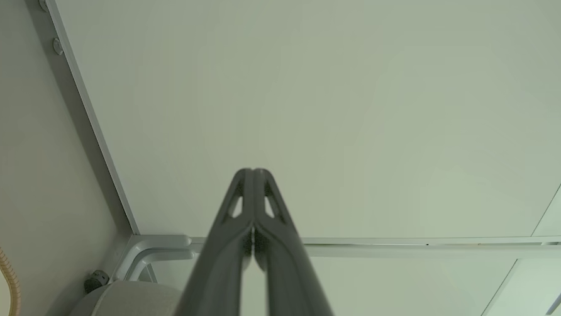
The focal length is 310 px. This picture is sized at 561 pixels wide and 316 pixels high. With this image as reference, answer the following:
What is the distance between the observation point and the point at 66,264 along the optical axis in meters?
0.68

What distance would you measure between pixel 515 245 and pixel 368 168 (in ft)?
1.66

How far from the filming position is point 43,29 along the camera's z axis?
0.64m

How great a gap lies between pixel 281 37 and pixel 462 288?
3.016 feet

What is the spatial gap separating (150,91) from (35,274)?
19.08 inches

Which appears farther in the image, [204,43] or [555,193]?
[555,193]

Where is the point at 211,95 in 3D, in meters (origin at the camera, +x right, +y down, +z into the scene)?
(-0.162, -0.147, 0.715)

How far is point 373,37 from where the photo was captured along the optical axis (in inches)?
26.05

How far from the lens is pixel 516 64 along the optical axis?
0.68 m

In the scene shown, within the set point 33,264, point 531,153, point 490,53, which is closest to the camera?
point 33,264

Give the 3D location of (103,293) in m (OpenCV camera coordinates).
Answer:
(-0.471, 0.361, 0.734)

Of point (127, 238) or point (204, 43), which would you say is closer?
point (204, 43)

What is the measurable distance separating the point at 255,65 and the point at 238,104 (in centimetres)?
9.8

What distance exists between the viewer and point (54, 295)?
2.049ft

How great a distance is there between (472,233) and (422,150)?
336 mm

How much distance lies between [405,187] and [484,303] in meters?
0.55

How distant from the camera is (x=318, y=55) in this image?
681 mm

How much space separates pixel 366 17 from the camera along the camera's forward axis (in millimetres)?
645

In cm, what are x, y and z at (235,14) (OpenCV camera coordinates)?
(-9.3, -29.5, 64.2)

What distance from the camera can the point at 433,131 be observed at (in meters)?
0.75

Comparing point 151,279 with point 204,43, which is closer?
point 204,43

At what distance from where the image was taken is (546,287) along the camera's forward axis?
0.96 m

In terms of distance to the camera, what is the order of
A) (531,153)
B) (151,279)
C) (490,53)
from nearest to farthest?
(490,53) < (531,153) < (151,279)
